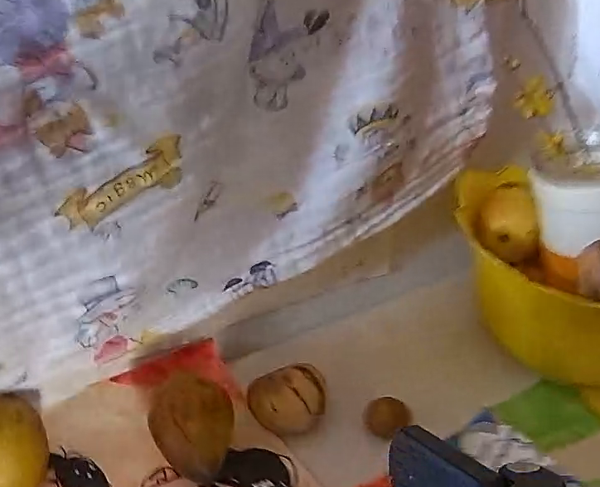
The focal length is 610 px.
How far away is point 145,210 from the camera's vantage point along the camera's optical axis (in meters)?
0.324

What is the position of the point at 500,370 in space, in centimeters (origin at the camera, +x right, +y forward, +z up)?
(14.8, 42.8, -8.9)

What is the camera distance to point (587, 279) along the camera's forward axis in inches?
13.41

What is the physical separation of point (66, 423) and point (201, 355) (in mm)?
107

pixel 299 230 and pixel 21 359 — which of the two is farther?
pixel 299 230

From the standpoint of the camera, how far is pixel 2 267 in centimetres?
29.4

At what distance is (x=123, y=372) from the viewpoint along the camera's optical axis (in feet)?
1.362

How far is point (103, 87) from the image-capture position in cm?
27.9

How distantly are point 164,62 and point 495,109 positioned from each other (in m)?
0.272

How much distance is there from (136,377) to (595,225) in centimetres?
32.4

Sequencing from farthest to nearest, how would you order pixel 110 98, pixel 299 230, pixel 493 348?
pixel 493 348, pixel 299 230, pixel 110 98

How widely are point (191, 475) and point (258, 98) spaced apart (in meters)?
0.229

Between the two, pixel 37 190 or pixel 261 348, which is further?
pixel 261 348

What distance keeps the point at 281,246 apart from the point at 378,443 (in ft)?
0.467

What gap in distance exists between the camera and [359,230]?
0.432m

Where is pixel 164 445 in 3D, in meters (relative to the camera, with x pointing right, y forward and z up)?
(-0.077, 0.344, -0.118)

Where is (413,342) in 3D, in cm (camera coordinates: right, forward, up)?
(8.7, 46.2, -7.3)

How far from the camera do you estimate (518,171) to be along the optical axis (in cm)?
48.1

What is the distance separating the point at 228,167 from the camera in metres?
0.368

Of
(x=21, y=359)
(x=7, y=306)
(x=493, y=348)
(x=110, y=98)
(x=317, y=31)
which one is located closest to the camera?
(x=110, y=98)

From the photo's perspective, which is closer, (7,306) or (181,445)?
(7,306)

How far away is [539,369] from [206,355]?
0.239 m

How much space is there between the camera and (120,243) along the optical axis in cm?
32.6
